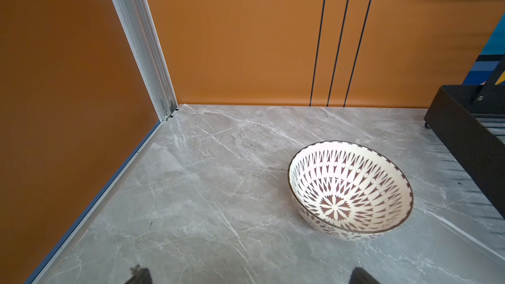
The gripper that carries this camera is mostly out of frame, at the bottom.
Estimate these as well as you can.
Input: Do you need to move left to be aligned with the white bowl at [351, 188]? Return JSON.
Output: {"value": false}
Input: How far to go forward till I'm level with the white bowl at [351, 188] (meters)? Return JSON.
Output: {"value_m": 0.143}
